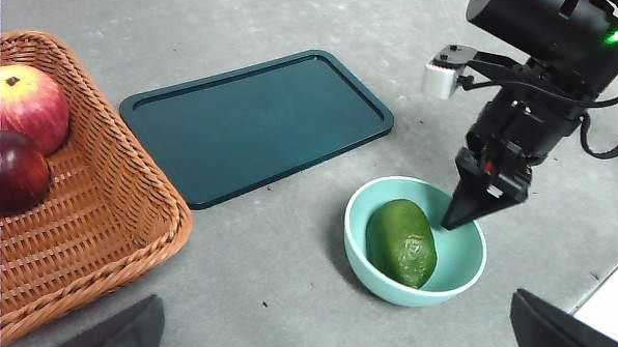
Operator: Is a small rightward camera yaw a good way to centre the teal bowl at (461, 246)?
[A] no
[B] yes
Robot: [B]
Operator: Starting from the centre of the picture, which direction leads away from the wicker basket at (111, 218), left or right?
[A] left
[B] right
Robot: [B]
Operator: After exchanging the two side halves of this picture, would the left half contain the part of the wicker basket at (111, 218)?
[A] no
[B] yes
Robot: [A]
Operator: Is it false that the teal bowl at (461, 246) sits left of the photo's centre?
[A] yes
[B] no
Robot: [A]
